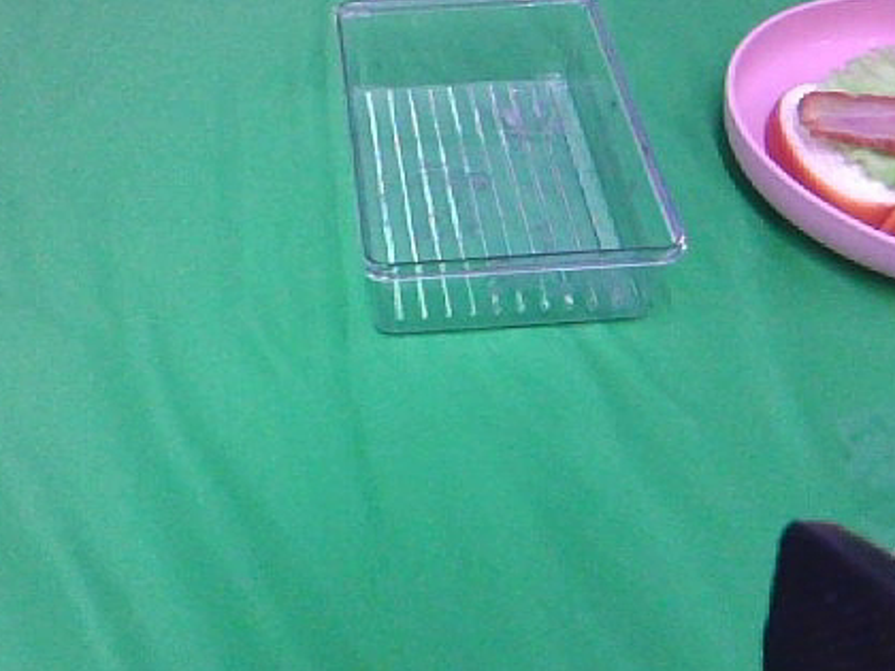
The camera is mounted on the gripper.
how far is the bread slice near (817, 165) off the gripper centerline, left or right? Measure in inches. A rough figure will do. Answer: About 9 inches to the right, I think.
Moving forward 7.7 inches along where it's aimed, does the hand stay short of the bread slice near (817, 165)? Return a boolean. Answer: true
